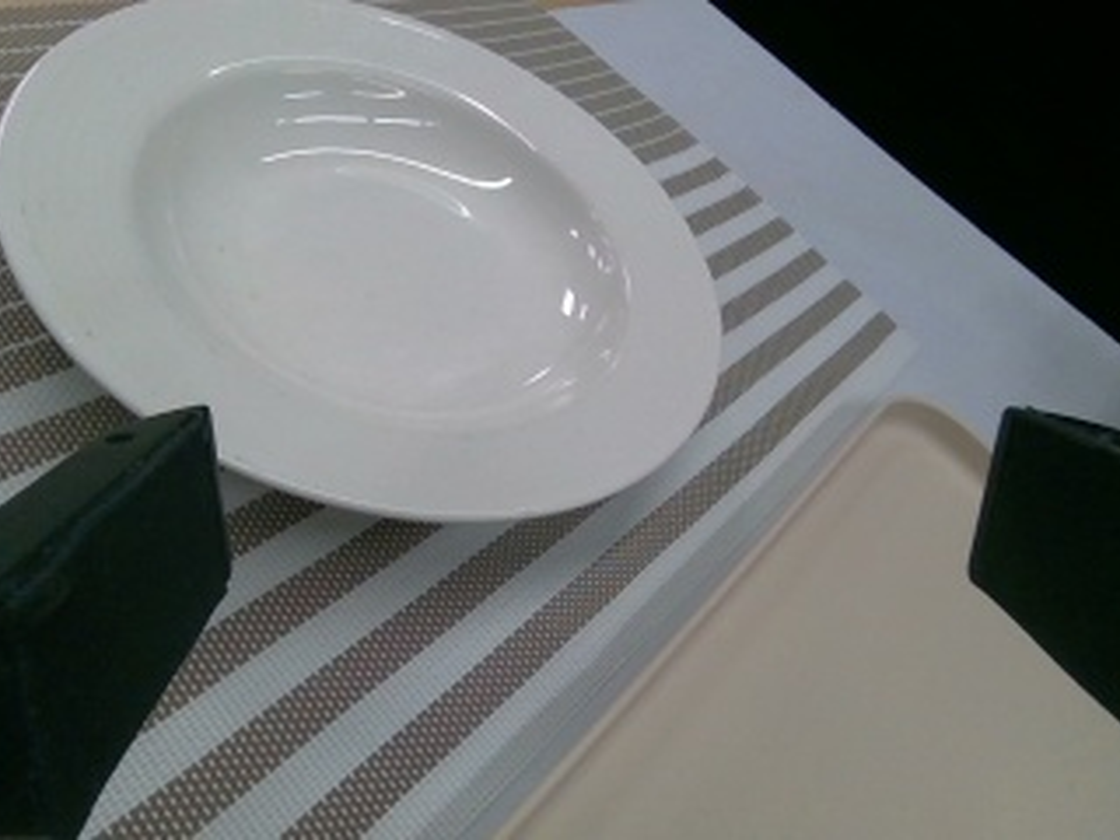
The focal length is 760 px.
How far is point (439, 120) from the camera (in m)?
0.287
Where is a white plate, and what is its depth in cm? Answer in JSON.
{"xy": [344, 246], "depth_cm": 25.2}
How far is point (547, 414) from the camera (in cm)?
21.7
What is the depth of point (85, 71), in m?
0.212
